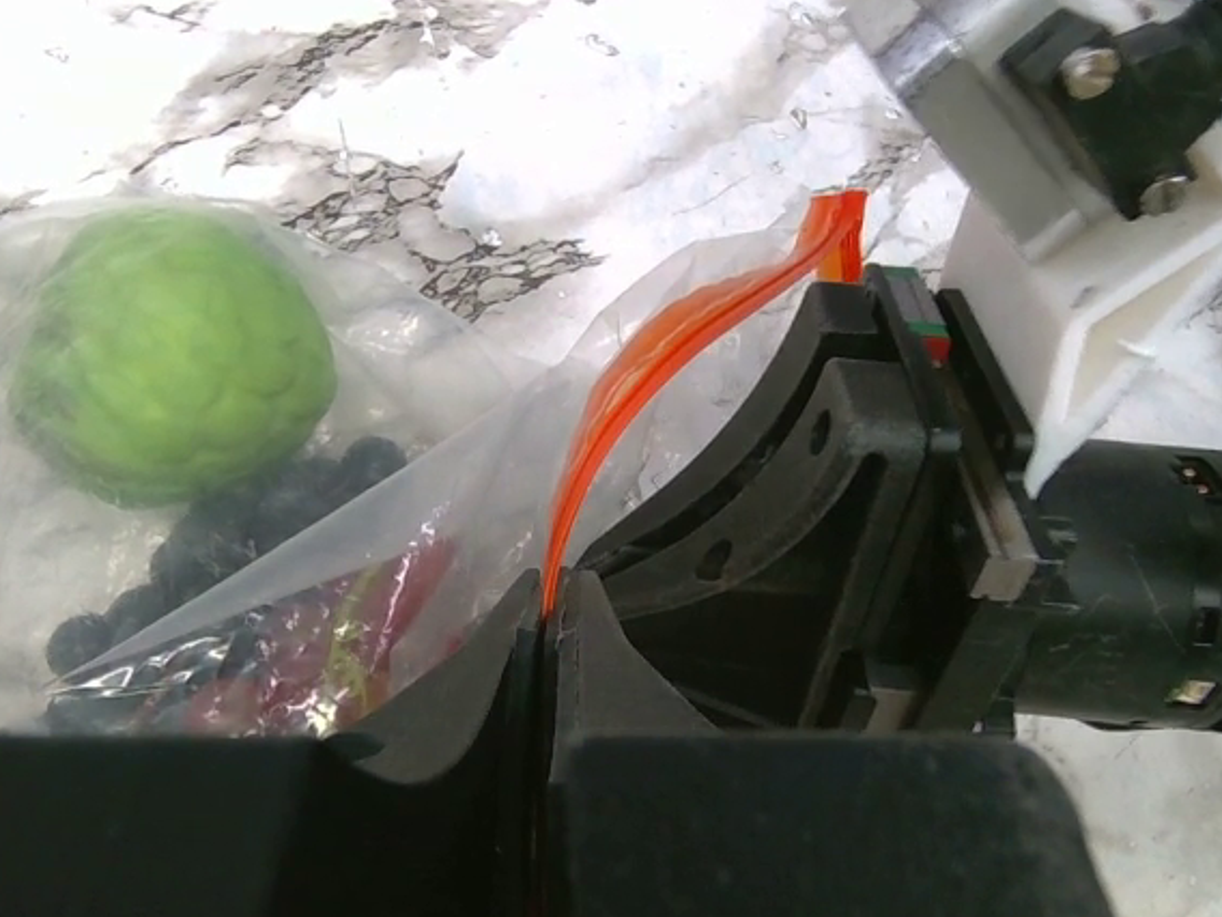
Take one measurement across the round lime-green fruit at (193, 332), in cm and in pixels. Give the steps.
Actual span ≈ 7.7 cm
Opposite edges: (89, 489), (254, 242)
Span in the image = sqrt((254 - 89)^2 + (489 - 242)^2) = 297 px
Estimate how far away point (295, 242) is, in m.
0.260
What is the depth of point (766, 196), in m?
0.307
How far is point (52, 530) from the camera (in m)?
0.225
